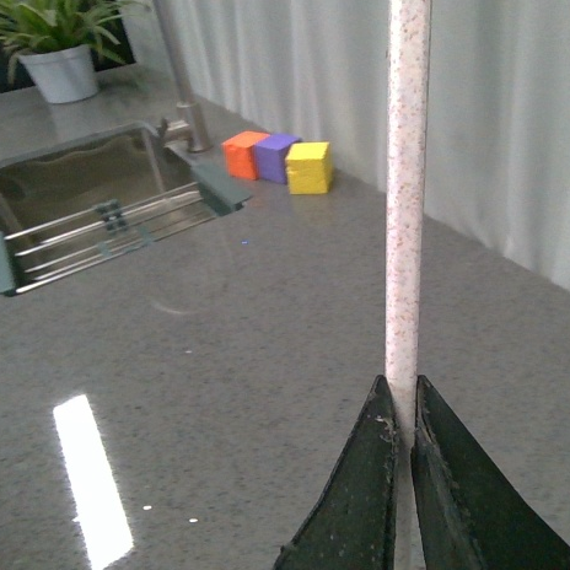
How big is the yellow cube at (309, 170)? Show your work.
True size ≈ 8.2 cm
Edge pixels: (309, 143), (309, 193)
Size in pixels = 193 − 143 = 50 px
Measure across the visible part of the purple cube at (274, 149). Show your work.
True size ≈ 8.2 cm
Edge pixels: (265, 179), (280, 133)
Size in pixels = √((280 − 265)² + (179 − 133)²) = 48 px
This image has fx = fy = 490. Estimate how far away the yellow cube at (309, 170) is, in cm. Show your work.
Distance = focal length × true size ÷ size in pixels = 490 × 8.2 ÷ 50 = 80.4 cm
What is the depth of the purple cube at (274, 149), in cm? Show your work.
Distance = focal length × true size ÷ size in pixels = 490 × 8.2 ÷ 48 = 83.7 cm
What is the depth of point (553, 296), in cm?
53.3
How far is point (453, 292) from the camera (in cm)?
55.5
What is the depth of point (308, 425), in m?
0.424
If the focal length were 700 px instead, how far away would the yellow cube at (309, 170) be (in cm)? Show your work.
Distance = focal length × true size ÷ size in pixels = 700 × 8.2 ÷ 50 = 114.8 cm
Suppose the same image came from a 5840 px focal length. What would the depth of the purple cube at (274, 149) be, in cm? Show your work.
Distance = focal length × true size ÷ size in pixels = 5840 × 8.2 ÷ 48 = 997.7 cm
